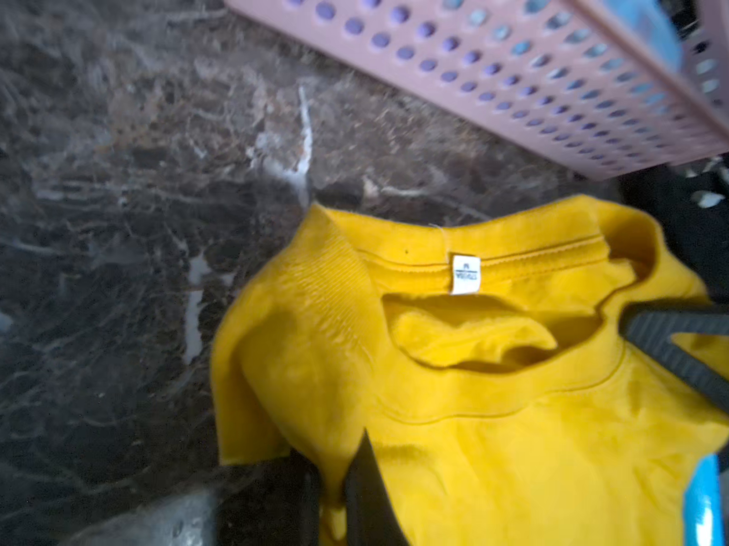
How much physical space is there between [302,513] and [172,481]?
7.4cm

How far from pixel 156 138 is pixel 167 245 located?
0.040 meters

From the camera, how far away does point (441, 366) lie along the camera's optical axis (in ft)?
0.434

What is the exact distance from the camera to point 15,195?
88mm

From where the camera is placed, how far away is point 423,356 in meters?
0.128

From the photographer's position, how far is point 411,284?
0.133 metres

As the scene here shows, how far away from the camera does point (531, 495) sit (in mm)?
154

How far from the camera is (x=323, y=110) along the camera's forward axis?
15.3 cm

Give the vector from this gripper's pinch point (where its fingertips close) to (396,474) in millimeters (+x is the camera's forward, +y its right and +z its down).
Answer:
(21, 21, 22)

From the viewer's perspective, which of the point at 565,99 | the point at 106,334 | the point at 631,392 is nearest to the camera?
the point at 106,334

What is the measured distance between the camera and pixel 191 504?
10.5 cm

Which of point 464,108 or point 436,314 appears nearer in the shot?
point 436,314

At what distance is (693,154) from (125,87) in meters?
0.343

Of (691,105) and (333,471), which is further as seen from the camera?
(691,105)

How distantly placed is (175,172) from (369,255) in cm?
8.3

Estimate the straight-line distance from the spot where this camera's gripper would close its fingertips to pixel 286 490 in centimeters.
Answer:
4.9

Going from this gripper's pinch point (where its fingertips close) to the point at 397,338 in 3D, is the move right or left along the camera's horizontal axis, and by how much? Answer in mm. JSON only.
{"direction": "right", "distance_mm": 22}

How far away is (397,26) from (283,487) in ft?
0.625

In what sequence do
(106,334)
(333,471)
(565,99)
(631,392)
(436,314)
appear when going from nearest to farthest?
(333,471) → (106,334) → (436,314) → (631,392) → (565,99)

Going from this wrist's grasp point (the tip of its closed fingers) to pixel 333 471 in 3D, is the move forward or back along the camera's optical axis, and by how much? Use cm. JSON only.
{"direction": "back", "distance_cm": 2.2}

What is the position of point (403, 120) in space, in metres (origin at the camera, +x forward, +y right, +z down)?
(0.179, 0.022, -0.083)

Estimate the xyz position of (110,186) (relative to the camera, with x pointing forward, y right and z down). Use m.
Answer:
(0.102, -0.093, -0.030)

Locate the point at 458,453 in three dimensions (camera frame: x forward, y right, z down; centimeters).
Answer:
(13.7, 3.9, 7.2)

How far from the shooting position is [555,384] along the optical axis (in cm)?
15.0

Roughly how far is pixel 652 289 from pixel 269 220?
0.525 feet

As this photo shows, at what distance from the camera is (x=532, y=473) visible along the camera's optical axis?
15.4 cm

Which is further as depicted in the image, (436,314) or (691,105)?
(691,105)
